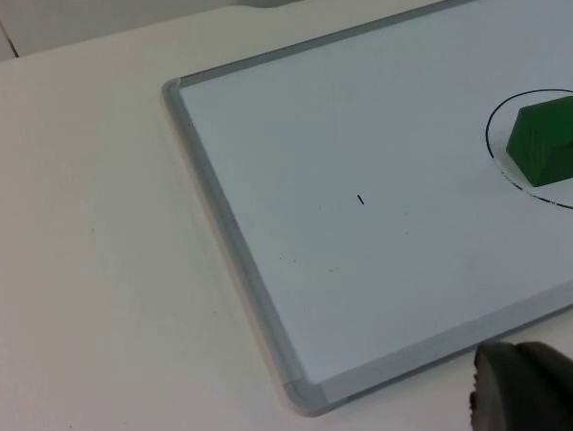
Of the point at 238,303 and the point at 550,91, the lower depth value goes to the point at 238,303.
Judging by eye, the point at 414,28 is 66.4 cm from the camera.
Comparing the point at 565,179 and the point at 486,386, the more distant object is the point at 565,179.
In camera coordinates, the point at 414,410 has a depth of 38.4 cm.
From the viewpoint of this photo, the point at 513,291 is 43.5 cm away.
